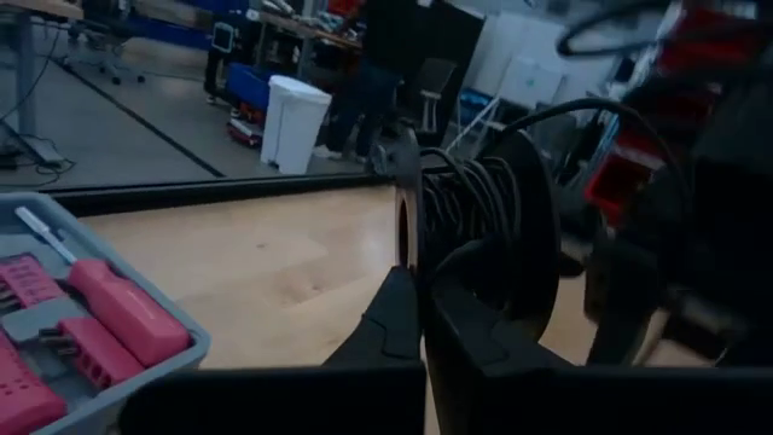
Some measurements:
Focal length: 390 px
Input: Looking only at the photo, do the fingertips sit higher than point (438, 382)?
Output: Yes.
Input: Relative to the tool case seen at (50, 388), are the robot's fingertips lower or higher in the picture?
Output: The robot's fingertips are higher in the picture.
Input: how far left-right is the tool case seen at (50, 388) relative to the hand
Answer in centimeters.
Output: 16.1 cm to the left.
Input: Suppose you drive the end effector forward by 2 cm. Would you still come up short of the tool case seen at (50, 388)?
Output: yes
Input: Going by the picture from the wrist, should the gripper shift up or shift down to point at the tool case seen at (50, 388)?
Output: Move down in the image.
